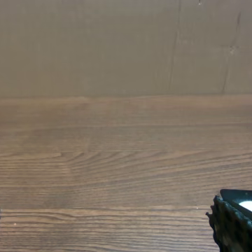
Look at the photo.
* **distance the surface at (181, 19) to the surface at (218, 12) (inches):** 3.4
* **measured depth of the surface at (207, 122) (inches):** 19.9
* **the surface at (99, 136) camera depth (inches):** 17.7
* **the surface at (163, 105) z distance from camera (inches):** 22.5
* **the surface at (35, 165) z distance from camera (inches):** 14.4
